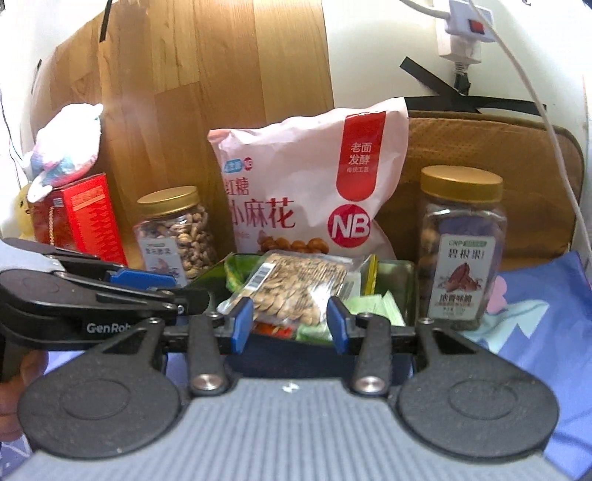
Q1. Who's farther from the camera here, the plush toy at (67, 144) or the brown cushion at (499, 166)?
A1. the plush toy

Q2. How far does the camera sit from the spot at (194, 50) (mm)?
A2. 307 mm

Q3. Give me the range from the camera to the pecan jar at (463, 247). Answer in mm.
A3. 222 mm

Q4. please estimate depth for the red carton at (81, 218)
Answer in mm.
A4. 357 mm

Q5. What's the spatial distance between the plush toy at (67, 144) and the pistachio jar at (178, 233) (mm)?
A5. 257 mm

